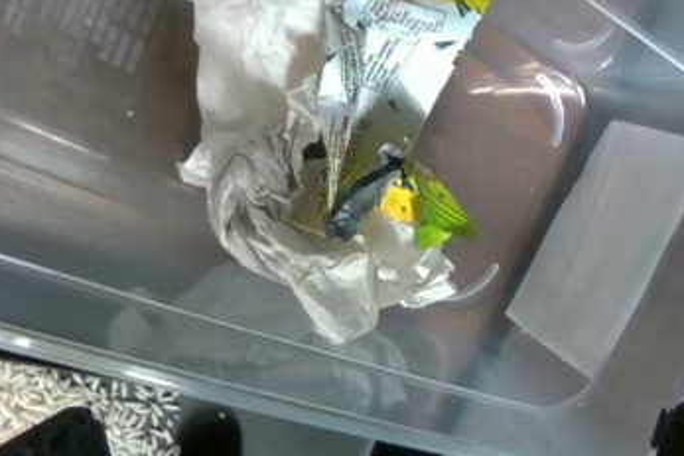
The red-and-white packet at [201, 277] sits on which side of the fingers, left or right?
no red-and-white packet in this image
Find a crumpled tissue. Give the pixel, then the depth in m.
[251, 44], 0.184 metres
